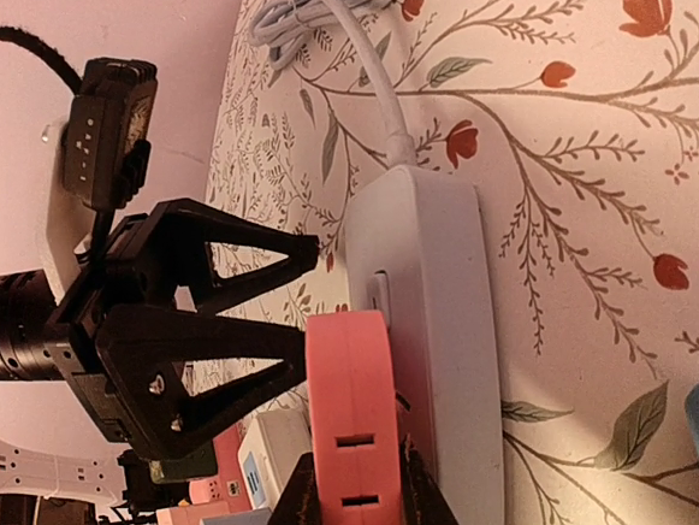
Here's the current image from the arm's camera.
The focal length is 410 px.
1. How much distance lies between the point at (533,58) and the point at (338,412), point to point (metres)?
Just about 0.109 m.
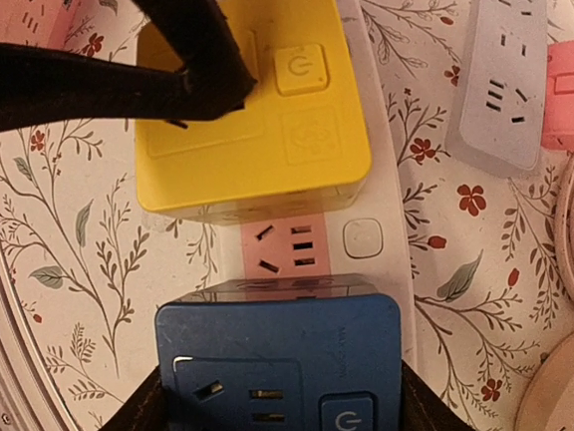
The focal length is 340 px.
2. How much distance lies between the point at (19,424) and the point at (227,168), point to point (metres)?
Just about 0.277 m.
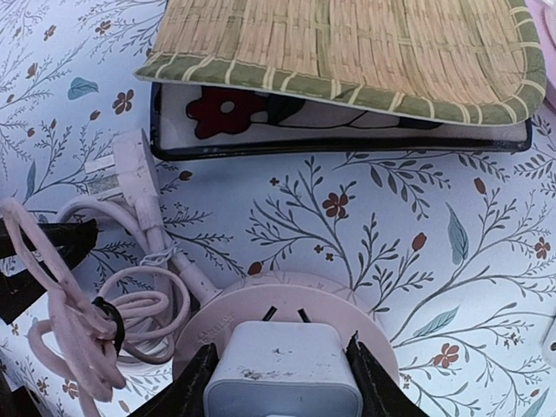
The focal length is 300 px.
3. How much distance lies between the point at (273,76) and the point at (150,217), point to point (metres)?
Just about 0.082 m.
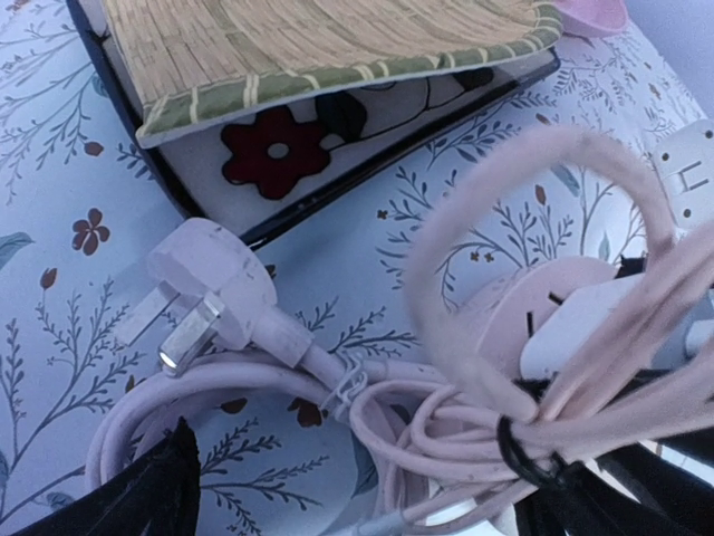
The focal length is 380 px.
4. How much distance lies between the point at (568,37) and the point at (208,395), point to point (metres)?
Just about 0.312 m.
